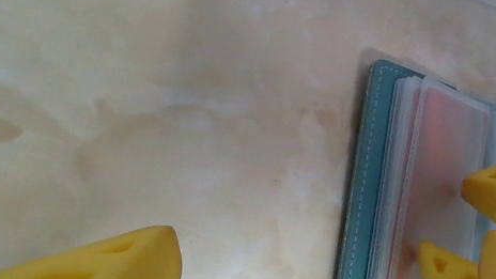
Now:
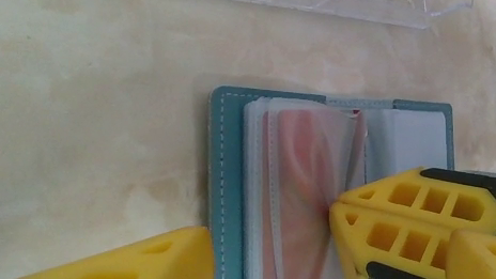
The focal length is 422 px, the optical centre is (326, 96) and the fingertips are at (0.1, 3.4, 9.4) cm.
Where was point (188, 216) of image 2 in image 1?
[341, 143]
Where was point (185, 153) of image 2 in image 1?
[344, 92]
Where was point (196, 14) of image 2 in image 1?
out of view
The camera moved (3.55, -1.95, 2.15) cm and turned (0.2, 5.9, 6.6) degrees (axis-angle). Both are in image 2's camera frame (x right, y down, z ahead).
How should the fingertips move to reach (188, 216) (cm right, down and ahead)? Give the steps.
Match in image 1: (341, 143)
Lens distortion: small
With the camera's turn undone = (341, 143) rotated by (-0.2, -5.9, -6.6) degrees = (303, 145)
Shift in x = 303 - 188 = 115 px
Pixels from centre = 303 - 326 = -23 px
Depth = (focal length * move right - pixels from centre * move ahead) / shift = (422 * 3.55 - (-23) * 2.15) / 115 = (1498.1 - (-49.45)) / 115 = 1547.55 / 115 = 13.5 cm
Right of the camera = (x - centre x) * depth / focal length = (188 - 326) * 13.5 / 422 = -4.4 cm
Down from the camera = (y - centre y) * depth / focal length = (216 - 96) * 13.5 / 422 = 3.8 cm
Offset = (right, down, depth) - fingertips = (-4.4, 3.8, 13.5) - (0.1, 3.4, 9.4) = (-4.5, 0.4, 4.1) cm
Between the fingers? no
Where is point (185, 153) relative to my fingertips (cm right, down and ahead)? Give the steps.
Match in image 1: (344, 92)
Lens distortion: small
With the camera's turn undone = (344, 92) rotated by (-0.2, -5.9, -6.6) degrees = (300, 94)
Shift in x = 300 - 185 = 115 px
Pixels from centre = 300 - 326 = -26 px
Depth = (focal length * move right - pixels from centre * move ahead) / shift = (422 * 3.55 - (-26) * 2.15) / 115 = (1498.1 - (-55.9)) / 115 = 1554 / 115 = 13.5 cm
Right of the camera = (x - centre x) * depth / focal length = (185 - 326) * 13.5 / 422 = -4.5 cm
Down from the camera = (y - centre y) * depth / focal length = (153 - 96) * 13.5 / 422 = 1.8 cm
Offset = (right, down, depth) - fingertips = (-4.5, 1.8, 13.5) - (0.1, 3.4, 9.4) = (-4.6, -1.6, 4.1) cm
Between the fingers? no
